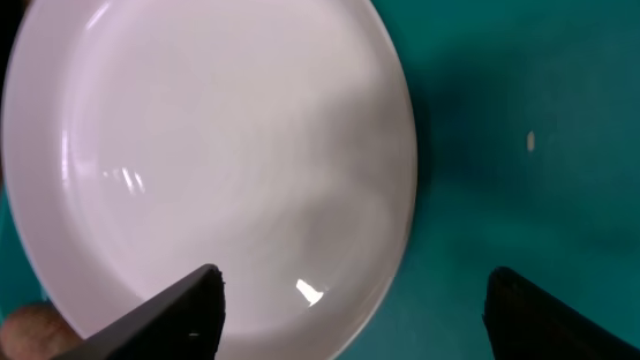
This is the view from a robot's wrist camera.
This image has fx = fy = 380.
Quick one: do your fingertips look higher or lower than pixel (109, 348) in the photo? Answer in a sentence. The fingertips are higher in the photo.
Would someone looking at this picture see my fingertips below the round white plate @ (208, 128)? Yes.
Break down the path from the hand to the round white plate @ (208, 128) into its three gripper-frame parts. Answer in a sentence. It's 6.4 centimeters left, 1.2 centimeters up and 8.0 centimeters forward.
